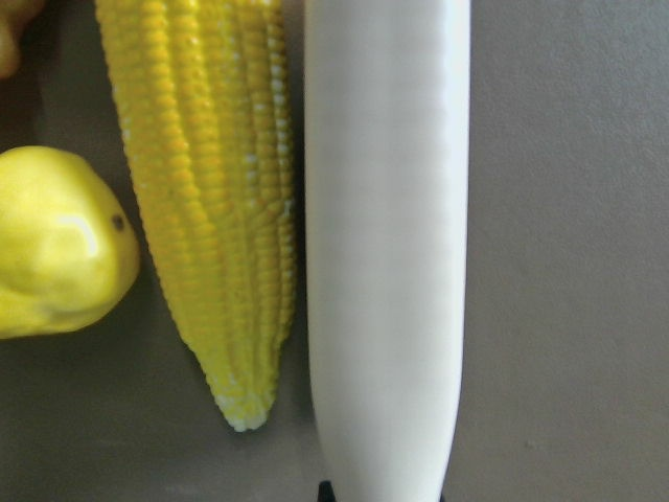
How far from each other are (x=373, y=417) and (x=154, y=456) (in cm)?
12.3

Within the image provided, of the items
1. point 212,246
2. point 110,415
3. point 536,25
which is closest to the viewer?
point 212,246

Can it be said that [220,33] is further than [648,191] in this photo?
No

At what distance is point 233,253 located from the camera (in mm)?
142

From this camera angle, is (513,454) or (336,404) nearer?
(336,404)

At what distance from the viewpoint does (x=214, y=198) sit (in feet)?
0.444

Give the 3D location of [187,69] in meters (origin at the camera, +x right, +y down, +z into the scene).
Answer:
(-0.039, -0.047, 0.127)

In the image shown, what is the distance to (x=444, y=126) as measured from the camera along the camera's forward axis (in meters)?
0.108

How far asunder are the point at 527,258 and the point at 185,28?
5.38 inches

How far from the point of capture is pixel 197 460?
0.627 feet

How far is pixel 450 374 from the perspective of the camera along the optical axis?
0.114m

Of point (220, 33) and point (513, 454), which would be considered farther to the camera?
point (513, 454)

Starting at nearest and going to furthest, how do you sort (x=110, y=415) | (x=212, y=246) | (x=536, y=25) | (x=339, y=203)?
1. (x=339, y=203)
2. (x=212, y=246)
3. (x=536, y=25)
4. (x=110, y=415)

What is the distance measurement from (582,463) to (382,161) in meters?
0.160

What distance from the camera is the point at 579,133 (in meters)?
0.172

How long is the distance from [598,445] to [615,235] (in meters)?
0.083

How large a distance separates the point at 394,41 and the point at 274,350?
0.335 feet

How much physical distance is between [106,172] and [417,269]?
127 mm

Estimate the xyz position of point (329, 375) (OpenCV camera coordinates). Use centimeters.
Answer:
(-0.1, 3.0, 11.4)

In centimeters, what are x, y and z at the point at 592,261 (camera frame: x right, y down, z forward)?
(9.5, 0.5, 17.9)

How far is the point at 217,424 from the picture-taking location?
189 millimetres

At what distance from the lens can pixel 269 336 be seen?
0.155m

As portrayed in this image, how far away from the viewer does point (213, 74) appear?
0.129m
